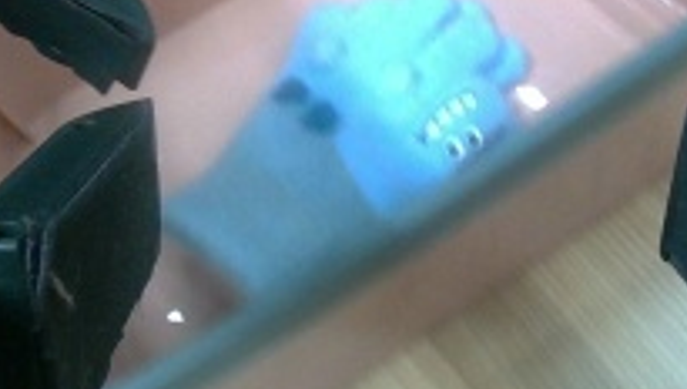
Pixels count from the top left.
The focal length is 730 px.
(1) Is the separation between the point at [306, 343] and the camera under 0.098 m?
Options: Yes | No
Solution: No
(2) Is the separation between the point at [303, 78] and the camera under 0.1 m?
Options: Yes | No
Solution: No
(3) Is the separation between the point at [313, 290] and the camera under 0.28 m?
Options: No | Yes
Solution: Yes
